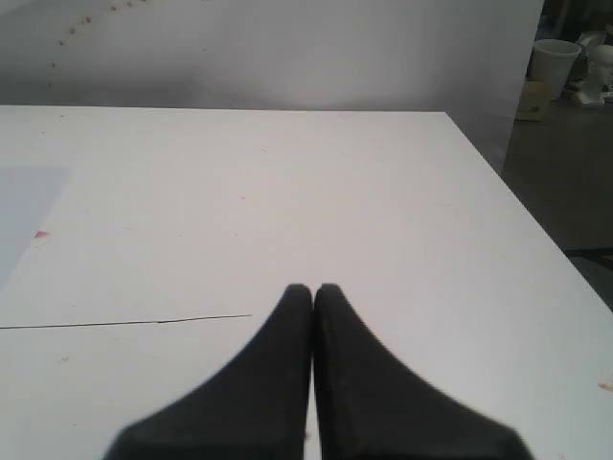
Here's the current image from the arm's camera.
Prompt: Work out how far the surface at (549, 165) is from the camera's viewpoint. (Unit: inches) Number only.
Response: 82.5

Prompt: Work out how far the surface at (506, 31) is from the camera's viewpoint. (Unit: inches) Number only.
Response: 29.4

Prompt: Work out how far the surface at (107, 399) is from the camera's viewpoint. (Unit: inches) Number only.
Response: 11.7

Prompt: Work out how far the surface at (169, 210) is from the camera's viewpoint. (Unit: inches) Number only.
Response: 18.2

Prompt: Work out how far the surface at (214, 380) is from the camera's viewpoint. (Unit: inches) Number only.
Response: 2.9

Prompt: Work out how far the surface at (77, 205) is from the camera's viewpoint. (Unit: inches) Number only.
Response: 17.9

